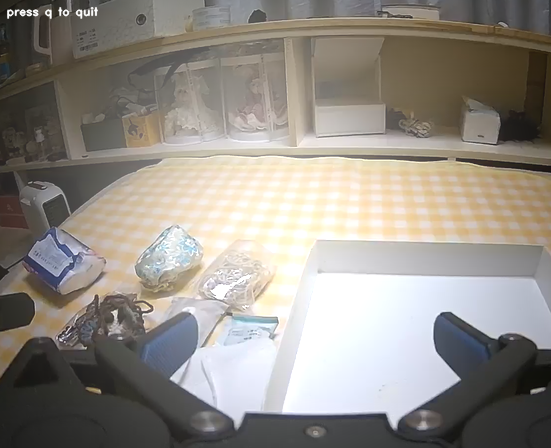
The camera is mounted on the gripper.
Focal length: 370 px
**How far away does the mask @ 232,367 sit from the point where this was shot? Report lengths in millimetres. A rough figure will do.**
343 millimetres.

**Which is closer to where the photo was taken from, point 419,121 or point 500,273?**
Point 500,273.

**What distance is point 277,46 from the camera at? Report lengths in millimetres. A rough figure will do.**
800 millimetres.

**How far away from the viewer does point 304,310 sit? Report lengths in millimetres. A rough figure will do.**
411 millimetres.

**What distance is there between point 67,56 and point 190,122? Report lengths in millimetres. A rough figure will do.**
436 millimetres.

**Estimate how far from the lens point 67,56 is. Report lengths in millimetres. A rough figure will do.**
846 millimetres.

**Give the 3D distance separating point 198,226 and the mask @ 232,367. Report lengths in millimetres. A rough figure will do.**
309 millimetres.

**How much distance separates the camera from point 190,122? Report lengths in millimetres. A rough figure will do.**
919 millimetres.

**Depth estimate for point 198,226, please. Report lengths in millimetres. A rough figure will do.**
606 millimetres.

